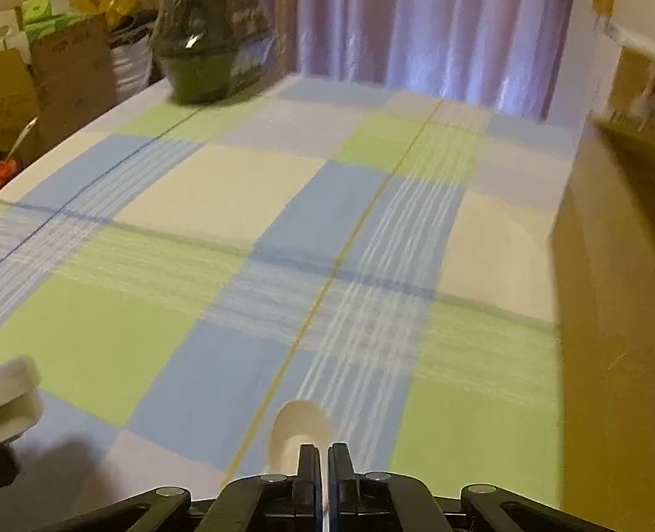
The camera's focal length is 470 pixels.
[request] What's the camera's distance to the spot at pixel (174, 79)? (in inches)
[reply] 23.7
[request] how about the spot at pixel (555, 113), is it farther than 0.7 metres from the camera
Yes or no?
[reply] Yes.
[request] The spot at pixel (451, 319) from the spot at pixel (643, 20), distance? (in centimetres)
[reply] 70.7
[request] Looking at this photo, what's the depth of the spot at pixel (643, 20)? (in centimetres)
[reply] 59.7
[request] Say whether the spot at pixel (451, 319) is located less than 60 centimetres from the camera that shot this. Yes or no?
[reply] Yes.
